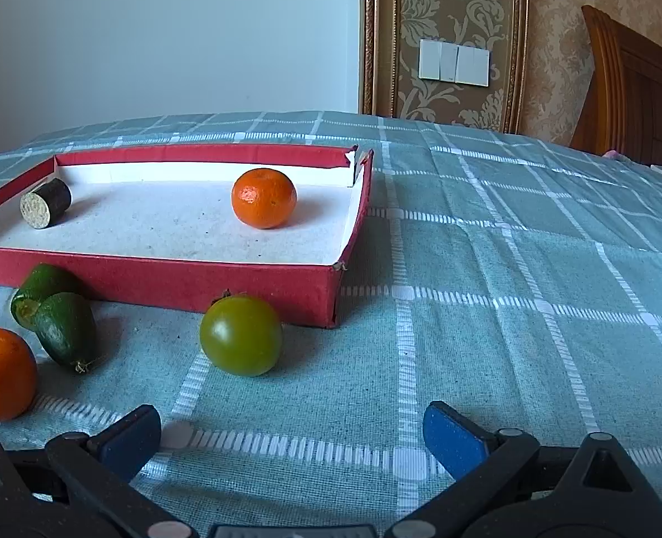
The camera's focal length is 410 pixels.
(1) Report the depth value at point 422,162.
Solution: 44.0 cm
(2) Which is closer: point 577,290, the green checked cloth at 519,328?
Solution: the green checked cloth at 519,328
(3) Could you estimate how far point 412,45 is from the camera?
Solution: 79.4 cm
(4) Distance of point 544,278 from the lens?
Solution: 25.7 cm
